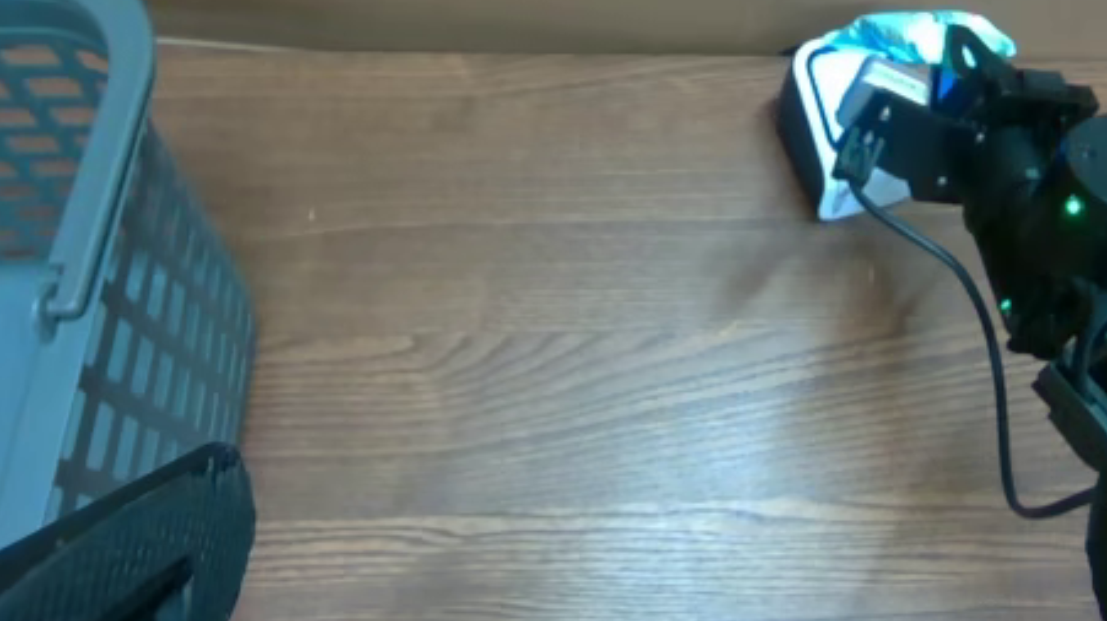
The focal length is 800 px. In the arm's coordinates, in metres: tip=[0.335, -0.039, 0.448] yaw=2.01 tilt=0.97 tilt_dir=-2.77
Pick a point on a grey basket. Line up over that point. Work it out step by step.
Grey basket: pixel (65, 317)
Where the gripper would land: (578, 617)
Error right in the image: about -0.203 m
Error up in the image: about 0.089 m
Image right, in the arm's axes = (cos(yaw), sin(yaw)) = (cos(2.01), sin(2.01)) = (-0.425, 0.905)
Image up, in the arm's axes = (-sin(yaw), cos(yaw)) = (-0.905, -0.425)
Move = error right * image right + error up * image up = -0.203 * (-0.425, 0.905) + 0.089 * (-0.905, -0.425) = (0.006, -0.222) m
New position = tip + move = (0.335, -0.039) + (0.006, -0.222) = (0.341, -0.261) m
Length of the move = sqrt(0.006^2 + (-0.222)^2) = 0.222 m
Lined up before the move (within 0.02 m)? 0.222 >= 0.02, so no
